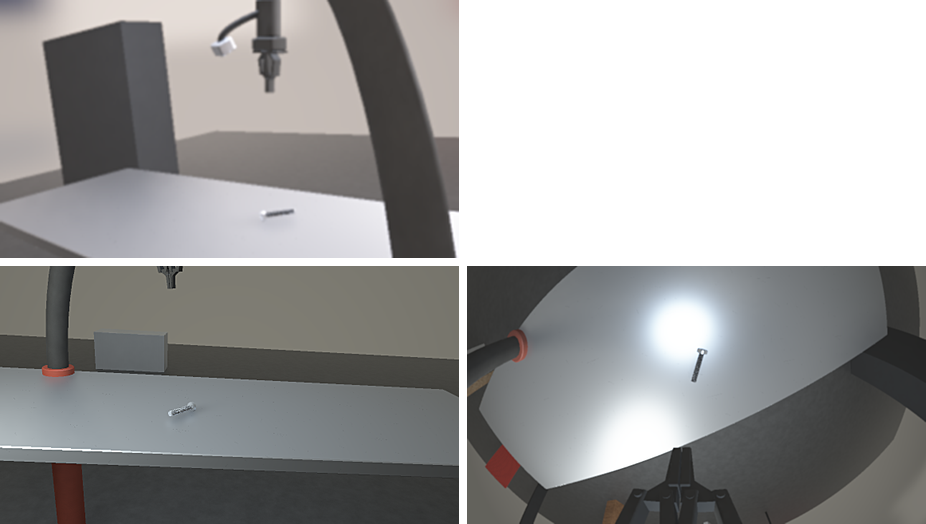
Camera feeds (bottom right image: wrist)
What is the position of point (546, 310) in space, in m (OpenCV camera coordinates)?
(-0.353, -0.199, 0.261)

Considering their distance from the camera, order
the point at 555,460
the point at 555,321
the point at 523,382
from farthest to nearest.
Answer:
1. the point at 555,460
2. the point at 523,382
3. the point at 555,321

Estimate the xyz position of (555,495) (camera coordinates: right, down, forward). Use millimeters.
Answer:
(-2062, 1474, 1602)

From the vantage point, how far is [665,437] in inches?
17.69

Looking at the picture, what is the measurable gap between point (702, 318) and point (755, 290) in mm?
135

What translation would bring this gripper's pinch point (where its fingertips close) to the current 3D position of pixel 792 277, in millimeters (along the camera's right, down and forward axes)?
(237, -319, 182)

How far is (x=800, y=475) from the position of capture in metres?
1.825

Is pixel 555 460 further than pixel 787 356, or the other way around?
pixel 555 460

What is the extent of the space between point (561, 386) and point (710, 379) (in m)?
0.384

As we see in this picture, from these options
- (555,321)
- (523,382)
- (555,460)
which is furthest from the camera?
(555,460)

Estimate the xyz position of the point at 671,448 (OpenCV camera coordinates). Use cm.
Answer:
(-7.2, 15.2, 46.9)

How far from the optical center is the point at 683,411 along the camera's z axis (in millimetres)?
418

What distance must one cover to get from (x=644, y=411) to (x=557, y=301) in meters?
0.348

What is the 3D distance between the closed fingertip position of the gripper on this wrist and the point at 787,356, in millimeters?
388

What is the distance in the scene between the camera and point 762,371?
39.5 centimetres

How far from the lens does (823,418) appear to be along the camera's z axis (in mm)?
1409

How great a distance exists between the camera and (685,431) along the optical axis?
447 millimetres

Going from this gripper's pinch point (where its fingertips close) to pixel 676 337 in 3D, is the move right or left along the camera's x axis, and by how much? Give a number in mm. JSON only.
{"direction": "left", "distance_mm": 31}

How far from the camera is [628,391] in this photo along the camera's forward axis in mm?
380

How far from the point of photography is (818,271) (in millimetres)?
284

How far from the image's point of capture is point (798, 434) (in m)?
1.442

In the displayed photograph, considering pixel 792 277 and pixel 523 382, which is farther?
pixel 523 382

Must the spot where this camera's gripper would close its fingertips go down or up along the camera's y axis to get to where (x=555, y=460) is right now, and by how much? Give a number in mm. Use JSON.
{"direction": "down", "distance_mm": 206}

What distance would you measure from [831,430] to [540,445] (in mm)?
2401

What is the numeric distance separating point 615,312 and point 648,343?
0.099 meters

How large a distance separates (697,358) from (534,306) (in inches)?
50.74
